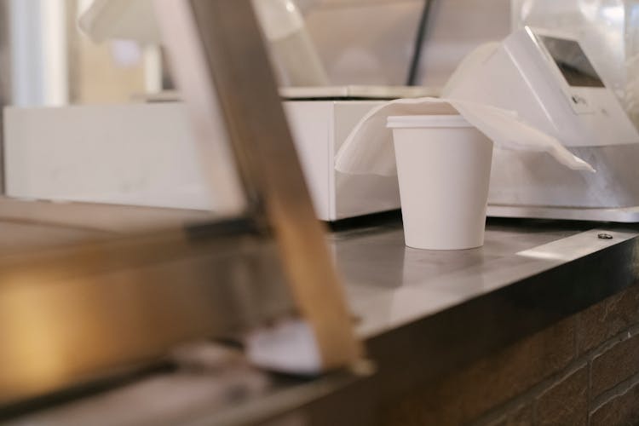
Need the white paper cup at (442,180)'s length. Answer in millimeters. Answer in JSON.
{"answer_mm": 118}
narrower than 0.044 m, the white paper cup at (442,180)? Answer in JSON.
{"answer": false}
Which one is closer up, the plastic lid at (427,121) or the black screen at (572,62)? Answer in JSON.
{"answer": "plastic lid"}
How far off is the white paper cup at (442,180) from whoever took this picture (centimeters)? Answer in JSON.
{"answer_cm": 105.1}
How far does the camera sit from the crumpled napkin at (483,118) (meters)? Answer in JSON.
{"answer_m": 1.002}
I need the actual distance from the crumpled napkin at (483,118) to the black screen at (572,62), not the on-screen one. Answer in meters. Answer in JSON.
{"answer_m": 0.299}
